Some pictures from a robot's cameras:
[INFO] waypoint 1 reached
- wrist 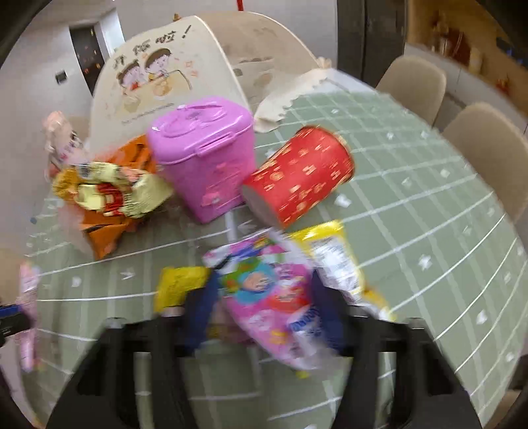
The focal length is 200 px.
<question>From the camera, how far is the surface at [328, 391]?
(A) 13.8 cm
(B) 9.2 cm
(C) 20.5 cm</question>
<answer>B</answer>
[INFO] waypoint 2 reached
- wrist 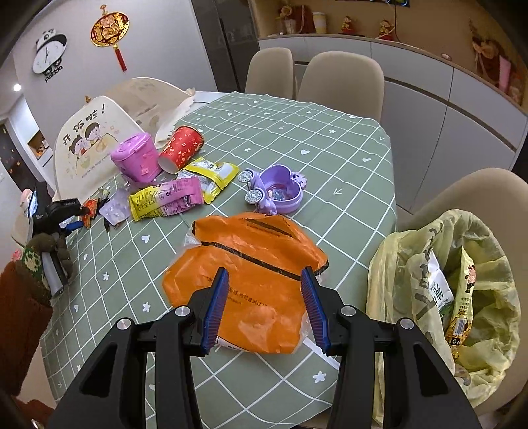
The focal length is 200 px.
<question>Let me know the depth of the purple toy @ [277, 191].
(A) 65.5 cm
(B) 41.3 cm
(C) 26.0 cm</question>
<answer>C</answer>
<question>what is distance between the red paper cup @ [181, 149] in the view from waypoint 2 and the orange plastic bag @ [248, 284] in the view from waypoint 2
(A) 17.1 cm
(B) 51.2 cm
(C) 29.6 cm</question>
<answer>C</answer>
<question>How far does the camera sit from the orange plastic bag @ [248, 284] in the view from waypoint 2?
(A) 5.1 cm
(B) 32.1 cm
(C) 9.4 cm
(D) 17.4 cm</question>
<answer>D</answer>
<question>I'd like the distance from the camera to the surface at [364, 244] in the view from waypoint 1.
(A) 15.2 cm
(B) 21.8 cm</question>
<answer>A</answer>
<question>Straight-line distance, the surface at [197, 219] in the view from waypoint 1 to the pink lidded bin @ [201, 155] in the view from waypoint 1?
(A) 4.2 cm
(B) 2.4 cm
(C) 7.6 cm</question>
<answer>C</answer>
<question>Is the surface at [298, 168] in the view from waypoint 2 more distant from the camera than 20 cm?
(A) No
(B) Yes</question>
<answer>B</answer>
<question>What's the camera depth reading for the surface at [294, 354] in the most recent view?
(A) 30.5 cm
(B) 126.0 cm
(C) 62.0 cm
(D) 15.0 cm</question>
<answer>D</answer>
